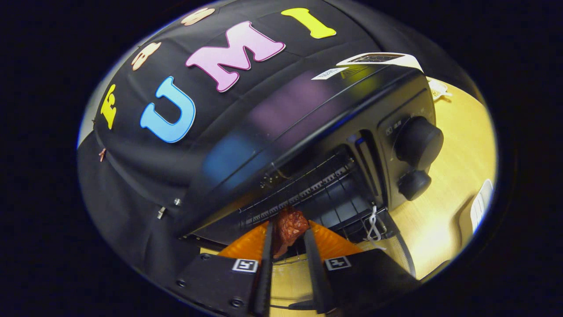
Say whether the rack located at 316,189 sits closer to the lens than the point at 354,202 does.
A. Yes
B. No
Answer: B
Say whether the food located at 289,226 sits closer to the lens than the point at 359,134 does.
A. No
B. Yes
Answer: A
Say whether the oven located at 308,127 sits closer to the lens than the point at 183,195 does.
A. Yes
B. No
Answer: A
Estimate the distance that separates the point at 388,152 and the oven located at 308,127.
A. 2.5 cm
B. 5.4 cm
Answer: B
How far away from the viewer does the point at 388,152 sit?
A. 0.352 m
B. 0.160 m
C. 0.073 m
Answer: C
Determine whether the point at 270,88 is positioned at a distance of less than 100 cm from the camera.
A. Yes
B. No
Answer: A
